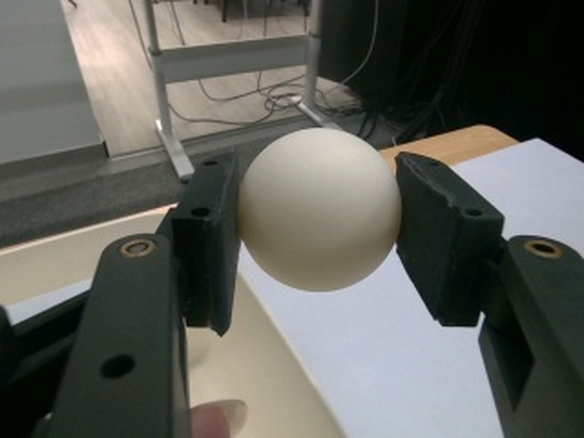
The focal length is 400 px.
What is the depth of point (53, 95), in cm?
146.3
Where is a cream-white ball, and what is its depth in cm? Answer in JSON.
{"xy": [320, 208], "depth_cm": 10.0}
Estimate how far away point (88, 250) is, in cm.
23.0
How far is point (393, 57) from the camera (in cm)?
183.4
